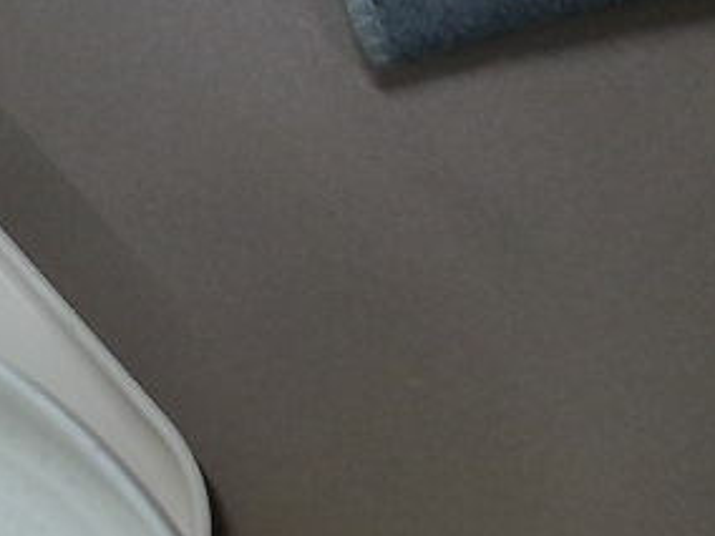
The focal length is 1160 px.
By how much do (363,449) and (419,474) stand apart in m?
0.013

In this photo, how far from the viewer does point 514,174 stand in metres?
0.256

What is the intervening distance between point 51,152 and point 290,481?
0.094 meters

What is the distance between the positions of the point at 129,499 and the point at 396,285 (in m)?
0.111

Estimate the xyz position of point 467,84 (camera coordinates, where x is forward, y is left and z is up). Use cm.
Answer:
(25.9, -2.3, 3.9)

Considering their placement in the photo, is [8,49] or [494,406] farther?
[8,49]

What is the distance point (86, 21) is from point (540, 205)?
11.2 centimetres

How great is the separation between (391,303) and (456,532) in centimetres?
5.1

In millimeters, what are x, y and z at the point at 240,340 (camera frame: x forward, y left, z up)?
(257, 26, -16)

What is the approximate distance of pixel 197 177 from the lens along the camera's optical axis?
0.263 m

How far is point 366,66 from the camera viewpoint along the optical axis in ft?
0.860

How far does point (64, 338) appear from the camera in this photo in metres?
0.258

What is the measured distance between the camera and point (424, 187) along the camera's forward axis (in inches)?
10.13

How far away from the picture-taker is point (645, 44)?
256 mm

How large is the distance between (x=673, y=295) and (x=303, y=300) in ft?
0.252

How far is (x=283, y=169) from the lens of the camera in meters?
0.261

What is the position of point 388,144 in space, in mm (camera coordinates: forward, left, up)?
(259, -7, 27)

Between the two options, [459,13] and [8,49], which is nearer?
[459,13]

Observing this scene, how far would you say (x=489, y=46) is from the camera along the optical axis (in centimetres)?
26.0

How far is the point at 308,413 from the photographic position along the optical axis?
0.253 m
